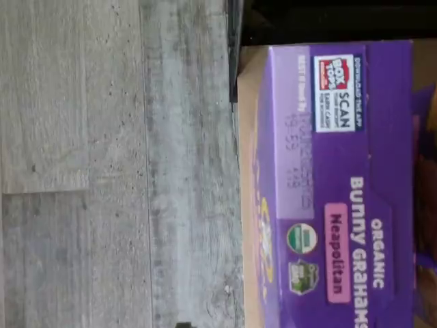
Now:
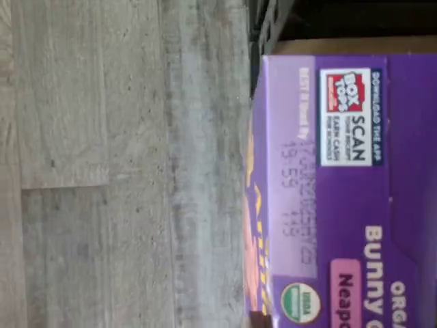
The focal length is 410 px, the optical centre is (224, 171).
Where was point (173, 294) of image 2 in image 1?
[151, 300]
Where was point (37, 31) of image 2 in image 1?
[21, 38]
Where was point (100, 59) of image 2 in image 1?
[81, 65]
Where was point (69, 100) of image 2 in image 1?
[51, 105]
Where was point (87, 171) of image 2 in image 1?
[67, 175]
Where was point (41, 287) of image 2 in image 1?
[20, 291]
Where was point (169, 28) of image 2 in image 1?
[150, 34]
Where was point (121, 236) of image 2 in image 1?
[100, 240]
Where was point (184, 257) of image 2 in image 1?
[163, 262]
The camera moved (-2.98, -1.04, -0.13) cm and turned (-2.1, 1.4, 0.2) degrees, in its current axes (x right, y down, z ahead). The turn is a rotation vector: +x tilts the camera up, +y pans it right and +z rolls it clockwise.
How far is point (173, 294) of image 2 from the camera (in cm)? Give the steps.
Same point in image 1: (151, 300)
Lens distortion: small
Without the rotation = (151, 300) rotated by (2.1, -1.4, -0.2) degrees = (142, 284)
Parallax in x = 142 − 173 = -31 px
Pixels from centre = 142 − 224 = -82 px
Depth = (focal length × move right − pixels from centre × move ahead) / parallax = (410 × (-2.98) − (-82) × (-0.13)) / (-31) = (-1221.8 − 10.66) / (-31) = -1232.46 / (-31) = 39.8 cm
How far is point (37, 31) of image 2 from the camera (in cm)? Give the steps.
Same point in image 1: (21, 38)
Lens distortion: small
Without the rotation = (21, 38) rotated by (2.1, -1.4, -0.2) degrees = (5, 20)
Parallax in x = 5 − 37 = -32 px
Pixels from centre = 5 − 224 = -219 px
Depth = (focal length × move right − pixels from centre × move ahead) / parallax = (410 × (-2.98) − (-219) × (-0.13)) / (-32) = (-1221.8 − 28.47) / (-32) = -1250.27 / (-32) = 39.1 cm
